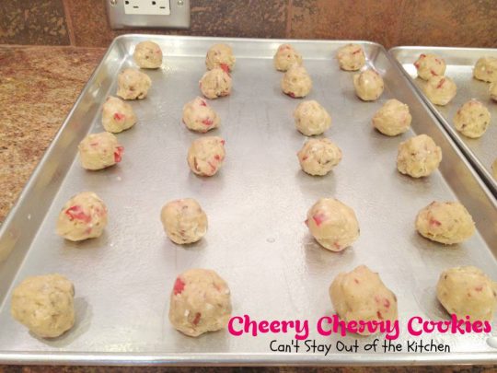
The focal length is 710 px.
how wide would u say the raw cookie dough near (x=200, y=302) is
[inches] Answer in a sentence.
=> A grasp on the raw cookie dough near (x=200, y=302) requires a jaw opening of about 1.5 in.
